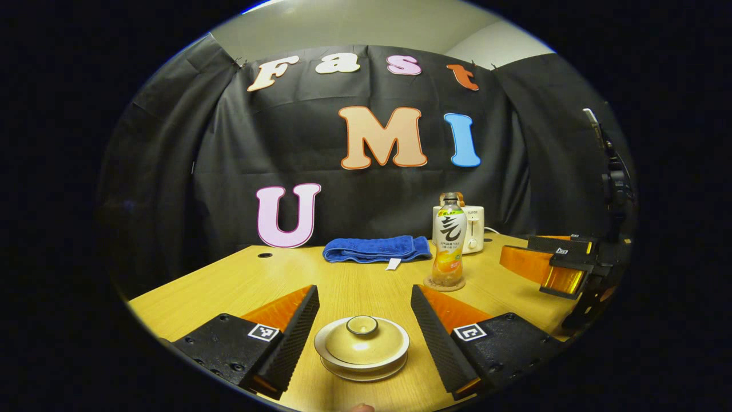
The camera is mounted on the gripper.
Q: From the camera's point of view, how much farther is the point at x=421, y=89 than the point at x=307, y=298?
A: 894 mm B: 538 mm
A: B
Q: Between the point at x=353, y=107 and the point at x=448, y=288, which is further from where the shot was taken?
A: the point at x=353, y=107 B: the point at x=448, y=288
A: A
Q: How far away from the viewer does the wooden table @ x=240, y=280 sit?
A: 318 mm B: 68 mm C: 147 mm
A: A
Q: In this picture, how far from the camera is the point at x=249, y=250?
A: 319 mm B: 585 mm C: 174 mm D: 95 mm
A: B
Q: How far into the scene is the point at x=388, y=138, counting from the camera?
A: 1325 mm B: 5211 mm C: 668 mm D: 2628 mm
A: C
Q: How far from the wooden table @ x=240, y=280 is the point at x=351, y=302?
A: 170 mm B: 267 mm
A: B
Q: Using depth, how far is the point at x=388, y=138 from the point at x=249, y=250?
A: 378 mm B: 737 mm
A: B
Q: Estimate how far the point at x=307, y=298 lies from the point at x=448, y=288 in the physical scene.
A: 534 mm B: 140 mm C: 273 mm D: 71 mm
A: C
